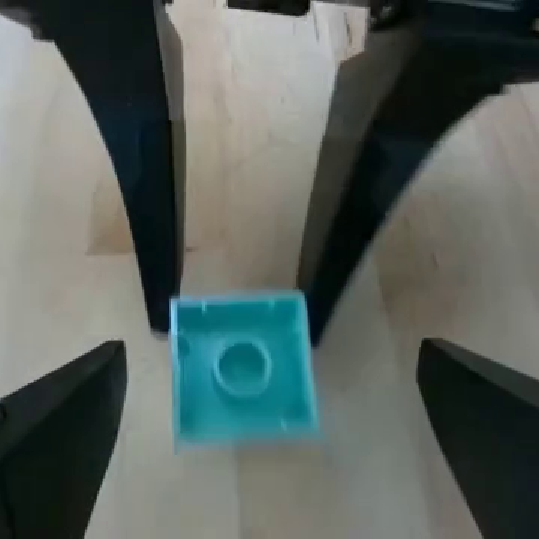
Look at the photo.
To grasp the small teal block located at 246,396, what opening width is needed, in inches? roughly 1.2 in
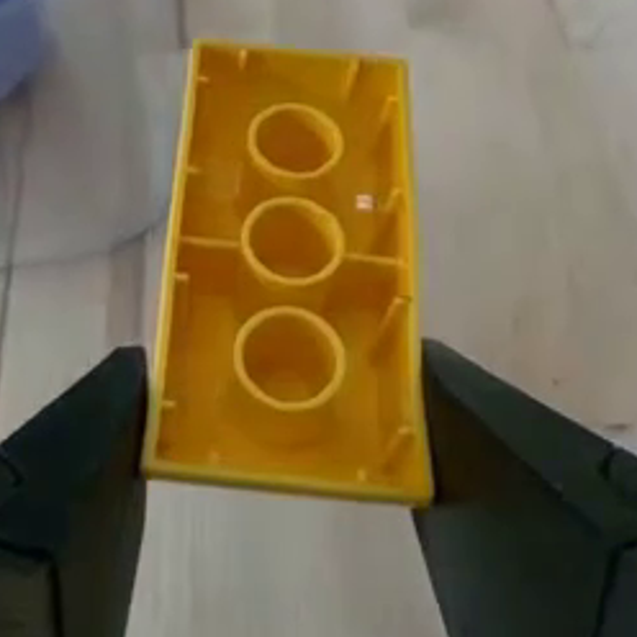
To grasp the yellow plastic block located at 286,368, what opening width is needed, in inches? roughly 1.2 in
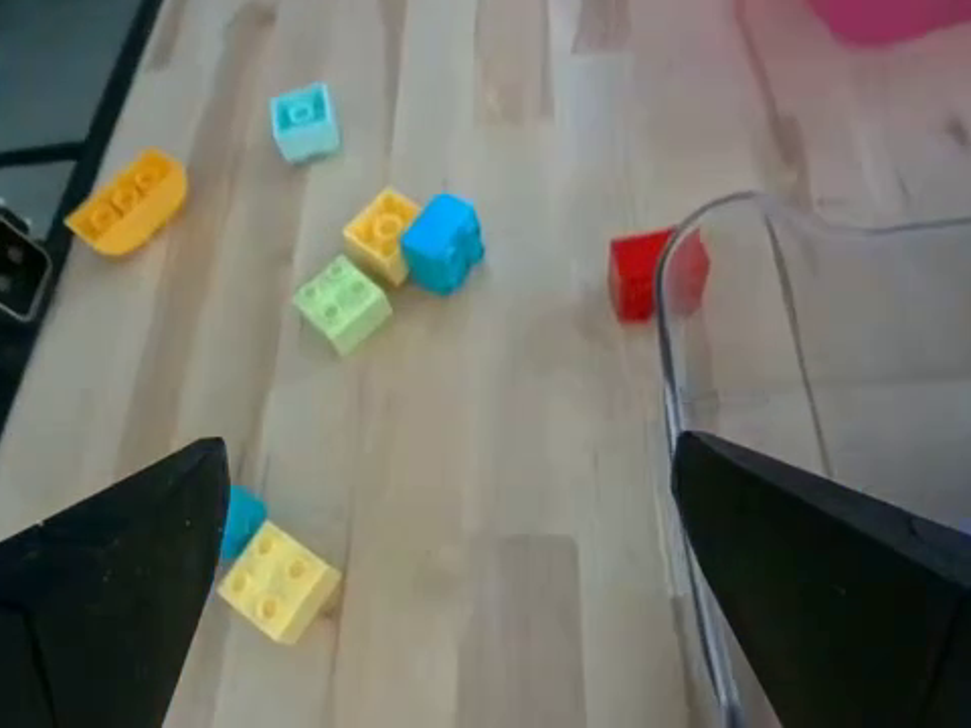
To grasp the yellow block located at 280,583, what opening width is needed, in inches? roughly 1.4 in
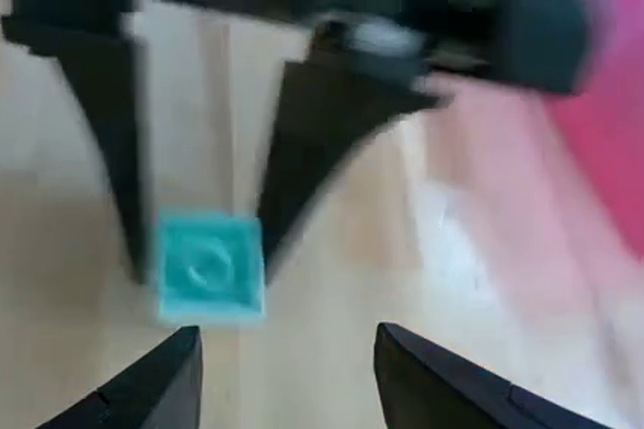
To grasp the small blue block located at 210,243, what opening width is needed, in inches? roughly 1.2 in
